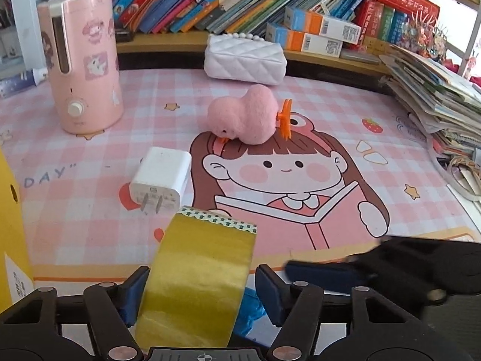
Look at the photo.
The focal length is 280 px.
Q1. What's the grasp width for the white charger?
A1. The true width of the white charger is 4.5 cm.

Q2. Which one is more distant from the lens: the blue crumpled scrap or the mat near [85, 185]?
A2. In this photo, of the blue crumpled scrap and the mat, the more distant one is the mat.

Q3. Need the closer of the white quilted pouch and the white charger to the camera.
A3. In this photo, of the white quilted pouch and the white charger, the one closer to the camera is the white charger.

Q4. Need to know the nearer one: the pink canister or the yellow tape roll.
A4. Looking at the pink canister and the yellow tape roll, what sits nearer the lens is the yellow tape roll.

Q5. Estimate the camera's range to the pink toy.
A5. Looking through the camera, the pink toy is about 27.6 cm away.

